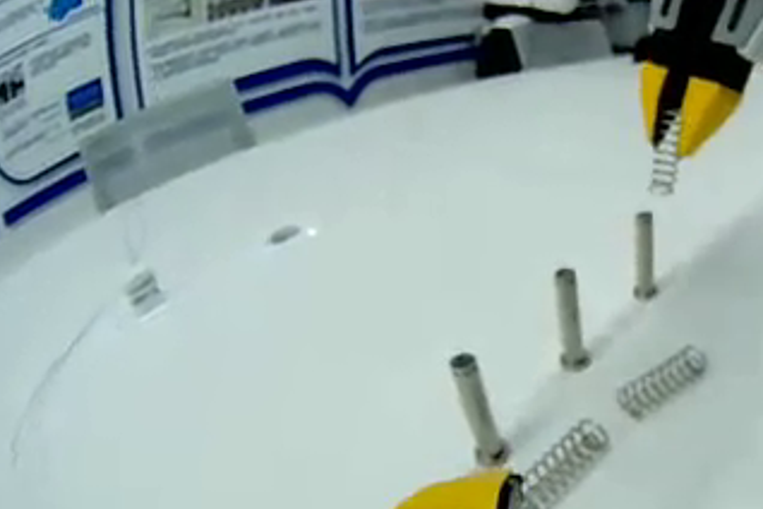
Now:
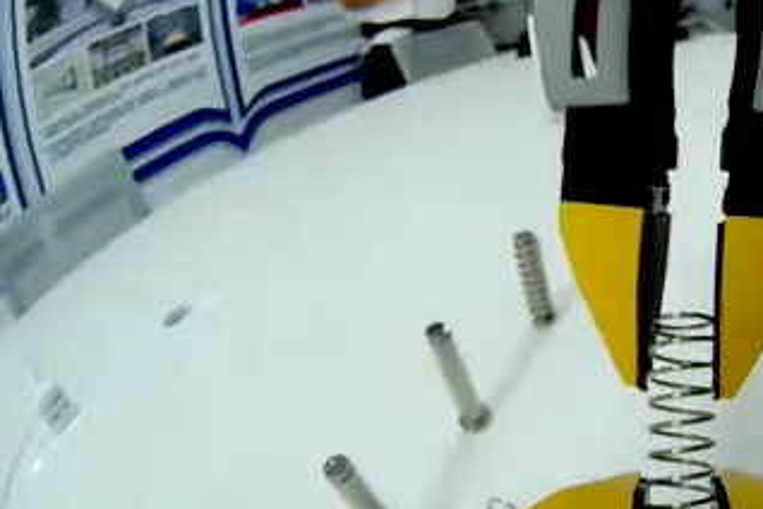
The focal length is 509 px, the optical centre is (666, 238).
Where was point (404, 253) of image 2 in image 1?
[519, 217]
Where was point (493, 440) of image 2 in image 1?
[586, 380]
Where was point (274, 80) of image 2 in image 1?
[389, 44]
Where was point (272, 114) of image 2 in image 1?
[381, 76]
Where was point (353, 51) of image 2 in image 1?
[471, 30]
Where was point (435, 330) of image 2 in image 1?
[563, 274]
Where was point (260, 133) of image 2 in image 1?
[367, 91]
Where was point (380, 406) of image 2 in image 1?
[486, 338]
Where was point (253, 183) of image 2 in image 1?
[366, 134]
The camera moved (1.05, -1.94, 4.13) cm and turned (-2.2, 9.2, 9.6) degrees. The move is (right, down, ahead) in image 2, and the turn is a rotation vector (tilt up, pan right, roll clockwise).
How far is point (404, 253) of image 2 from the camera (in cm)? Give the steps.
In image 1: (519, 217)
Lens distortion: too large to triangulate
Depth by eye: about 38.3 cm
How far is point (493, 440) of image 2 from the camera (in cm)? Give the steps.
In image 1: (586, 380)
Lens distortion: too large to triangulate
Depth by eye: about 21.6 cm
